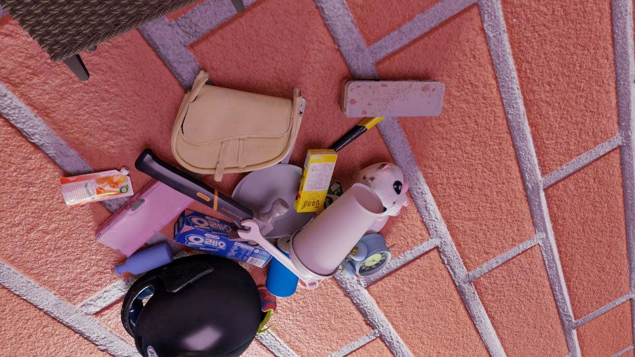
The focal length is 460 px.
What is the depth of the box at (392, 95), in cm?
93.2
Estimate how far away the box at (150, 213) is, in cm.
95.1
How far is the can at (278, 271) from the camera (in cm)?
111.0
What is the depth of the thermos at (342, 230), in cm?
98.8
